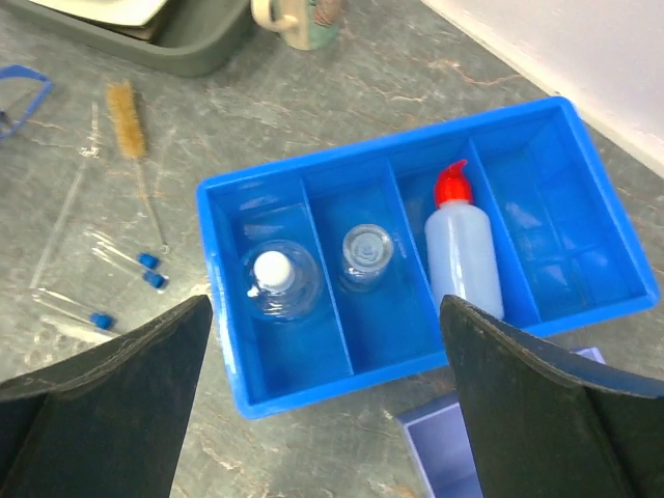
In the real scene, point 219,479 and point 368,308 are separated by 20.7 centimeters, point to point.
A string stretched from point 596,468 to point 113,400 would measure 9.0 centimeters.
Relative to the camera, point 273,118 sits at a depth of 45.6 centimeters.
The estimated distance from point 377,61 to point 273,118 is 14.2 centimeters.
The distance between the lens and point 113,400 is 8.3 centimeters.
From the lens, point 465,292 is about 34.6 centimeters away.
Point 219,479 has a depth from the camera of 36.4 centimeters.
